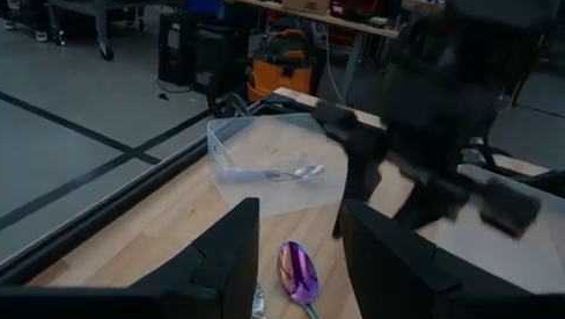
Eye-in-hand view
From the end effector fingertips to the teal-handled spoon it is 11.3 in.
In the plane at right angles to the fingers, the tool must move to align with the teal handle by 0.9 in right and 8.2 in down.
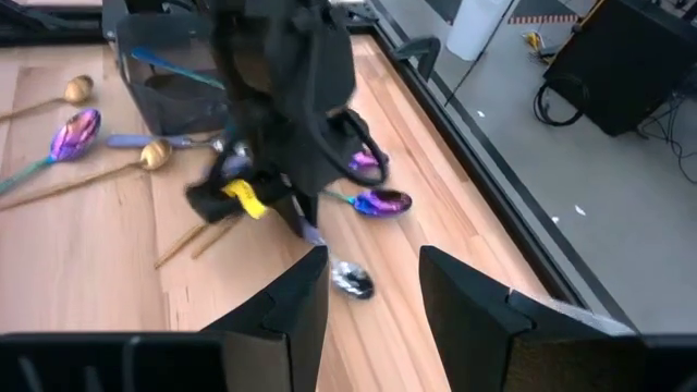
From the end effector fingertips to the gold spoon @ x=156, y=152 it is 14.6 in.
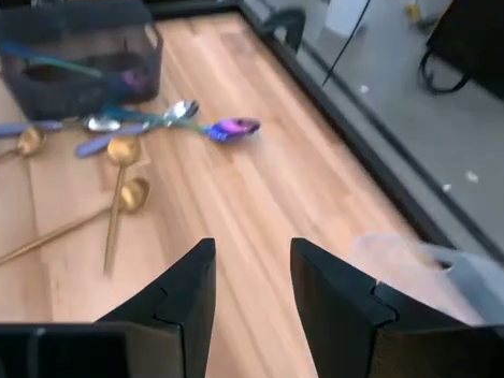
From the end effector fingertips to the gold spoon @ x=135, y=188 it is 11.8 in.
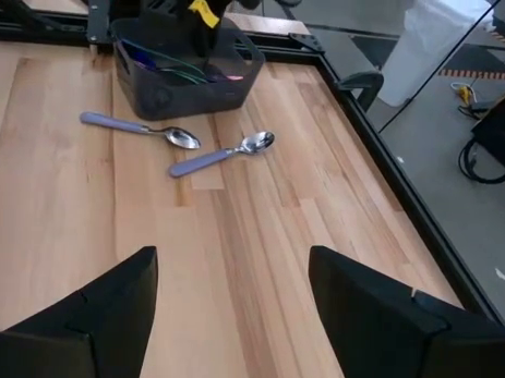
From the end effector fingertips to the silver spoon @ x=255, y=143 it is 16.6 in.
